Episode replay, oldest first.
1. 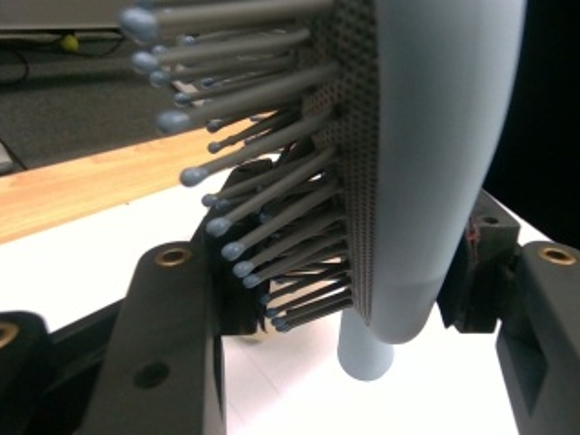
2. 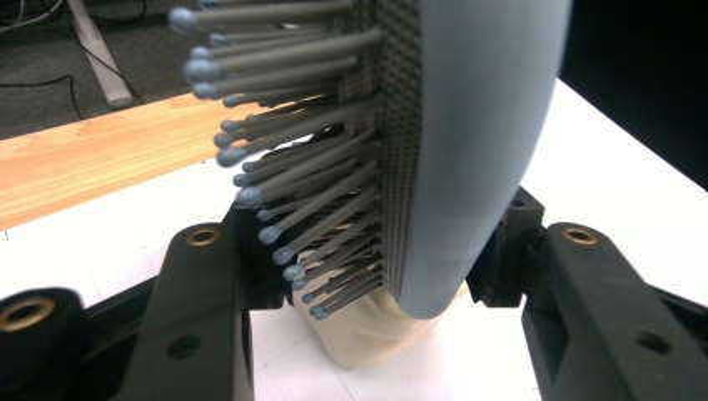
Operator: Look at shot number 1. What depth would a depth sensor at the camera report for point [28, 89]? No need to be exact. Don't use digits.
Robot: One hundred fifty-one centimetres.
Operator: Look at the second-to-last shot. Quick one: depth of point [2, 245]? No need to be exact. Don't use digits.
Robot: Thirty-two centimetres.
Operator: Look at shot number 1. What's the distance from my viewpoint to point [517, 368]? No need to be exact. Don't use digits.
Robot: Seven centimetres.
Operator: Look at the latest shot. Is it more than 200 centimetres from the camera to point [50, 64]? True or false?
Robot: False.
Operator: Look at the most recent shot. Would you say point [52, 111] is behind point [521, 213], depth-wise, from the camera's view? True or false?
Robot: True.
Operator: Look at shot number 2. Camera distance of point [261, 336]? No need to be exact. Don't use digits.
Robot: Twenty-one centimetres.
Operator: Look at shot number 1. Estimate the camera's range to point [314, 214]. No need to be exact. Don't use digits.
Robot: Eight centimetres.
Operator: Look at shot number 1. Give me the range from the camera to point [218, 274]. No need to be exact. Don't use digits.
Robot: Nine centimetres.
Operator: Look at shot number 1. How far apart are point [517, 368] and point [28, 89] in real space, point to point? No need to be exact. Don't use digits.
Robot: One hundred eighty-one centimetres.
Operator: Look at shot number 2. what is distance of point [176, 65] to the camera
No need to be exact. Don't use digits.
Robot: One hundred twenty-eight centimetres.
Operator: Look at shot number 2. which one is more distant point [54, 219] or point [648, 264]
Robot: Point [648, 264].
